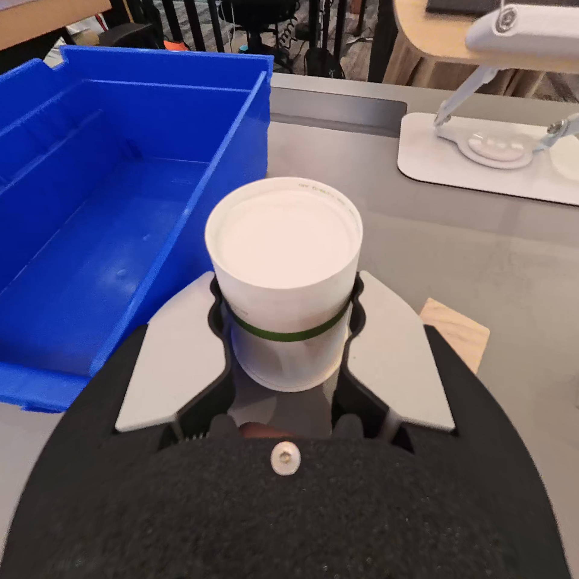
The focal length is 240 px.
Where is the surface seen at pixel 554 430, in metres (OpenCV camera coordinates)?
(0.167, 0.089, 0.153)

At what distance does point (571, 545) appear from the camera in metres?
0.126

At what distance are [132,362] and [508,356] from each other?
23.4 cm

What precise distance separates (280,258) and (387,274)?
0.156 m

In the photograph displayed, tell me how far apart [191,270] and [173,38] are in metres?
3.108

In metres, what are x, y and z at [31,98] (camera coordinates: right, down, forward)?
(-0.223, -0.165, 0.210)

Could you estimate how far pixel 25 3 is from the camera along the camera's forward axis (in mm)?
344

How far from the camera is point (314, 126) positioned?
0.357 meters

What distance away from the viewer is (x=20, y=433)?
154mm

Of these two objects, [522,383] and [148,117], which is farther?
[148,117]

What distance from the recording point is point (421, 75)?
96.0 cm

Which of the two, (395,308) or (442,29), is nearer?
(395,308)

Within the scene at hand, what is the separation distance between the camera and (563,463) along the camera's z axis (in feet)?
0.472

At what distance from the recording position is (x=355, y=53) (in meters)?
2.571

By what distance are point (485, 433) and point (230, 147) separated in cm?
17.2

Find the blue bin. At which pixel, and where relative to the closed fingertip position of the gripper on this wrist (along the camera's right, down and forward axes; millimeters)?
(109, 203), offset (-196, -84, 122)

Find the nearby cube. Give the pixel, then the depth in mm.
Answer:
[454, 332], 147 mm

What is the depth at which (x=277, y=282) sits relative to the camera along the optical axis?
0.084m

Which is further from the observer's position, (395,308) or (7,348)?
(7,348)
